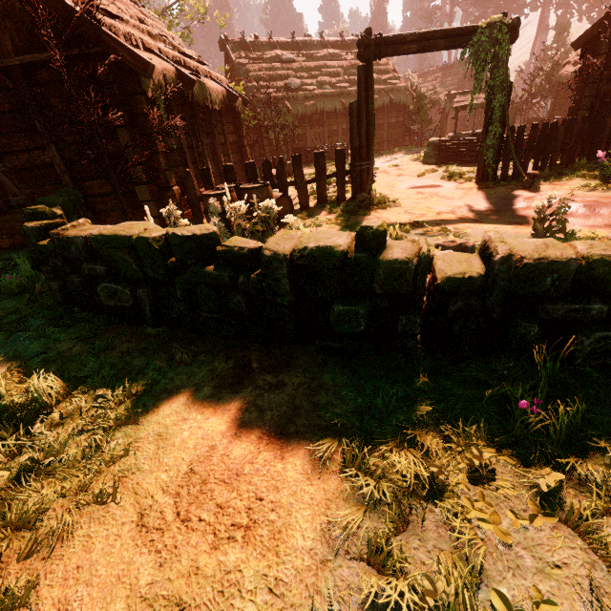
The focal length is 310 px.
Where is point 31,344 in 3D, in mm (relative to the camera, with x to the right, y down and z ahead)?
(-3240, 458, 3619)

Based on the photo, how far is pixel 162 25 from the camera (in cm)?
1134

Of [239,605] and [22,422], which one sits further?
[22,422]

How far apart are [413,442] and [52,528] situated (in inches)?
89.1

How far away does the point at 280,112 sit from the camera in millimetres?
19359

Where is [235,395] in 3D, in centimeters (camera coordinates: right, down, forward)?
(-58, 74, 251)

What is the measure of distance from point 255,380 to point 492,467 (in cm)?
177

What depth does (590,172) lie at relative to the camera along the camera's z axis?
8.08m

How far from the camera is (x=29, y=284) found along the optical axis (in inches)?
201

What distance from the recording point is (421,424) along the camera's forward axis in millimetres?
2076

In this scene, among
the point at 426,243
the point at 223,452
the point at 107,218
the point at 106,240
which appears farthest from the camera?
the point at 107,218

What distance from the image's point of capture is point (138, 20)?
932 centimetres

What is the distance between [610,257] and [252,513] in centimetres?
274

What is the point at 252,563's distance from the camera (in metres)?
1.52

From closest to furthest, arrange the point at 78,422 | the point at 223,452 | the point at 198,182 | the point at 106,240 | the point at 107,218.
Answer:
the point at 223,452 < the point at 78,422 < the point at 106,240 < the point at 107,218 < the point at 198,182

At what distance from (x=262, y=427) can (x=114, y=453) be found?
1.05 metres

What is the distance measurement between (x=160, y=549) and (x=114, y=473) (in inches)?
27.1

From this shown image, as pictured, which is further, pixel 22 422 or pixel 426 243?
pixel 22 422

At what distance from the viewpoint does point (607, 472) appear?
1654mm

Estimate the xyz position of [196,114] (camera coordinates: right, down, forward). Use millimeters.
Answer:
(-3279, -5742, 9164)

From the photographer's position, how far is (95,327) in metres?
3.72

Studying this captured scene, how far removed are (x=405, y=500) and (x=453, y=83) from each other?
4785 centimetres

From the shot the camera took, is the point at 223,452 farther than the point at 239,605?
Yes
